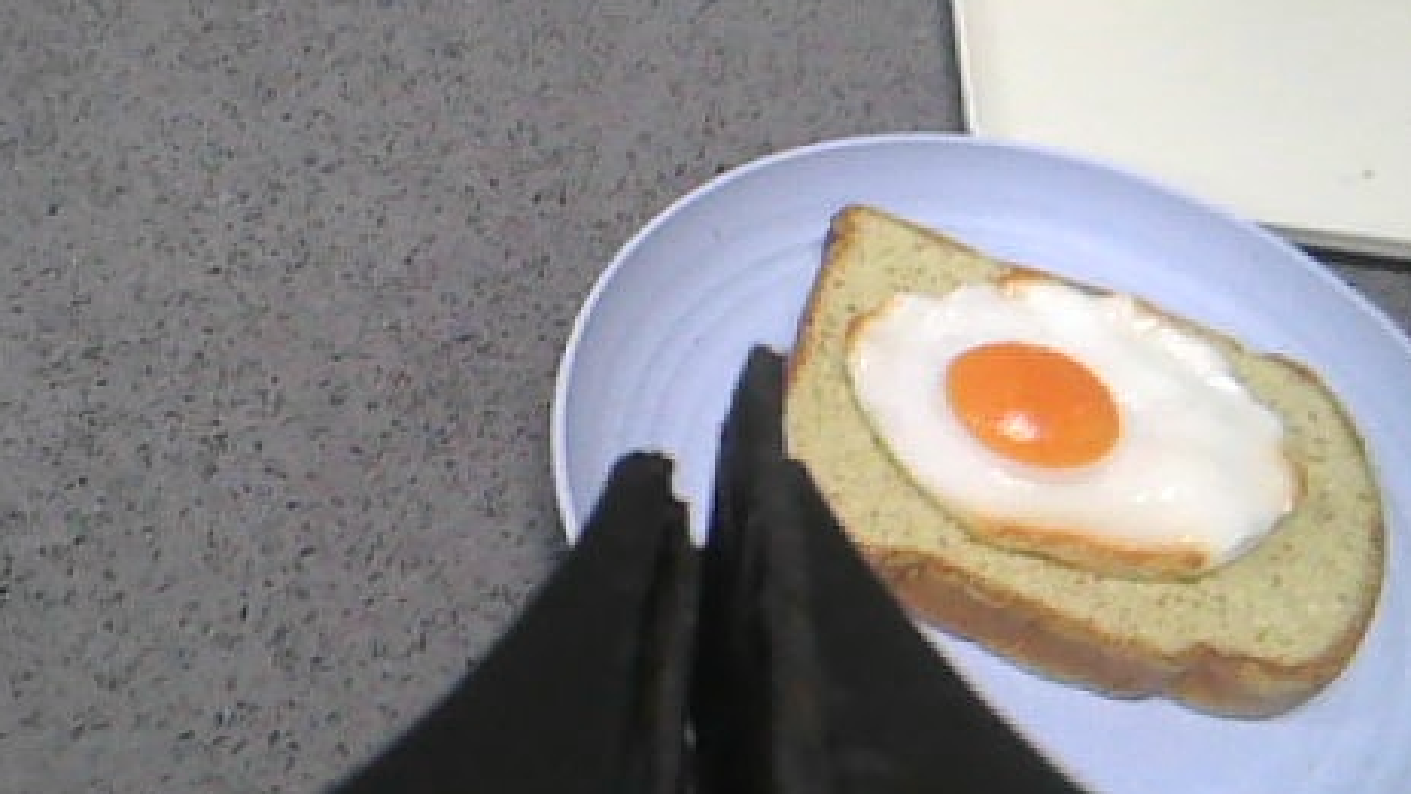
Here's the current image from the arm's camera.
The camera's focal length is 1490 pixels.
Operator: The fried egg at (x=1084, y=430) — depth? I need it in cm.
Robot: 34.0 centimetres
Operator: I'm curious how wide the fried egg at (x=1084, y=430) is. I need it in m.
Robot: 0.103 metres
